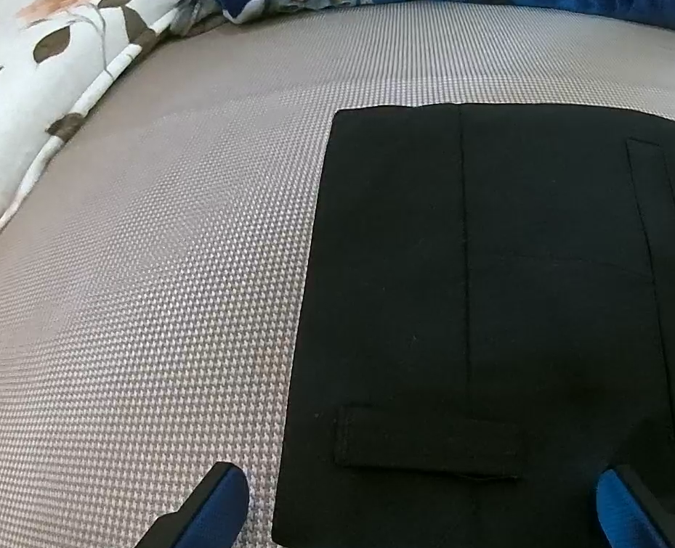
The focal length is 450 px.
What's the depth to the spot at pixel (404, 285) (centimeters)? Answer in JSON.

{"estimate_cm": 12.5}

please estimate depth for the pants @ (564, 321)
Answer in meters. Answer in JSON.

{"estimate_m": 0.110}

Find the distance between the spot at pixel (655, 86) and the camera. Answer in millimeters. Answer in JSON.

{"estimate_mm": 238}

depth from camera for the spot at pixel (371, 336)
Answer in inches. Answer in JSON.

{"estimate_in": 4.7}

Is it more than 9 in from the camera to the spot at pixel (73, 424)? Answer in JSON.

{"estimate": false}

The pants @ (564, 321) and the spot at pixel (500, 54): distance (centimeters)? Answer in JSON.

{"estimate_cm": 24.5}

